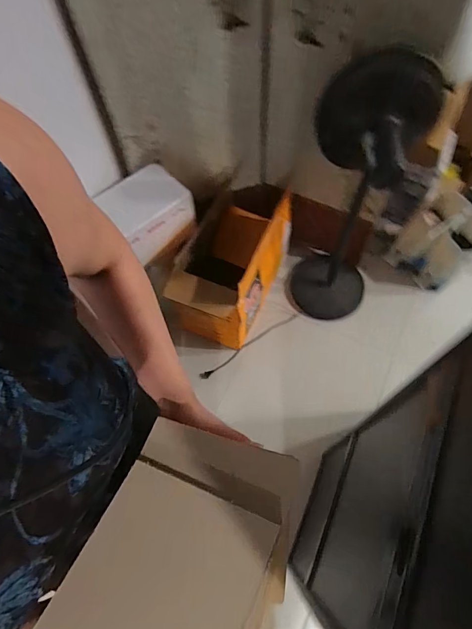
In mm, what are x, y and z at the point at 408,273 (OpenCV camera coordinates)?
(813, -171, 1677)

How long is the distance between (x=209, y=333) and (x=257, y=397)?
34.5cm

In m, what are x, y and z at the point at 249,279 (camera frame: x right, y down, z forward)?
(0.054, -0.090, 1.173)

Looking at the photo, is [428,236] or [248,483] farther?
[428,236]

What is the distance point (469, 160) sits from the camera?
180.5cm

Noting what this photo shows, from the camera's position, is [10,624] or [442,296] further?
[442,296]

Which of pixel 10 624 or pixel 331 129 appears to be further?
pixel 331 129

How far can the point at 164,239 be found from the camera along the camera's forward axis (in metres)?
1.28

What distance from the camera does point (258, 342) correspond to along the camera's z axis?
1.64 m

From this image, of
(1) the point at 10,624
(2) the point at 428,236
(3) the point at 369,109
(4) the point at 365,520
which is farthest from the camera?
(2) the point at 428,236

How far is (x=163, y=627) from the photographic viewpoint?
334 mm

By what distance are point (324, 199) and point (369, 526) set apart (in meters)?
1.21

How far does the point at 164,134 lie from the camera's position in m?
1.32

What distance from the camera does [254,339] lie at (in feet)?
5.38

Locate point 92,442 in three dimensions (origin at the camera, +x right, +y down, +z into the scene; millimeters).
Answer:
(-107, 101, 284)

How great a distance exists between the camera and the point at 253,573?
0.35m

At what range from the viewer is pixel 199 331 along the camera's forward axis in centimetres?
150.6

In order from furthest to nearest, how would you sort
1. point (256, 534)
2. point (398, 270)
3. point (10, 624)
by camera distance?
point (398, 270) > point (256, 534) > point (10, 624)

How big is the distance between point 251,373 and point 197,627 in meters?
1.28

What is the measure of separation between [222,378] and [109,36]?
112.3 centimetres

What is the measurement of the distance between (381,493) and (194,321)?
0.87 metres

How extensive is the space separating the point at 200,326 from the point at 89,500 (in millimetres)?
1161

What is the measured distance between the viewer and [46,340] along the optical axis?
0.25m
